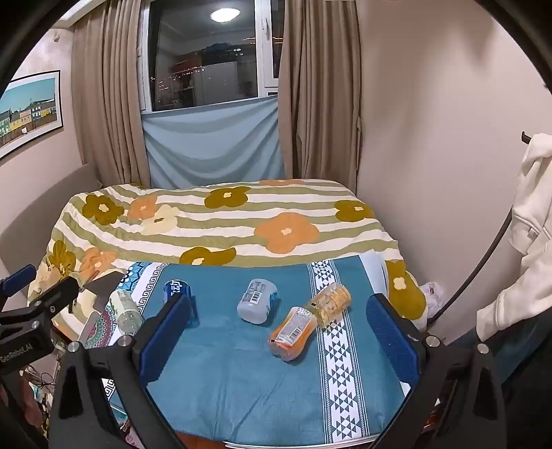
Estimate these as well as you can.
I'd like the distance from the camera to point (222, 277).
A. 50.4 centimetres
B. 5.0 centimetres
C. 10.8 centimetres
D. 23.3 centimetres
A
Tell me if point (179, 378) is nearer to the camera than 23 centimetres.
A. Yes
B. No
B
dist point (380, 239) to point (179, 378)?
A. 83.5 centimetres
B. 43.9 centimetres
A
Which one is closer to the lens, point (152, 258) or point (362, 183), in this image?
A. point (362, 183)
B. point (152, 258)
B
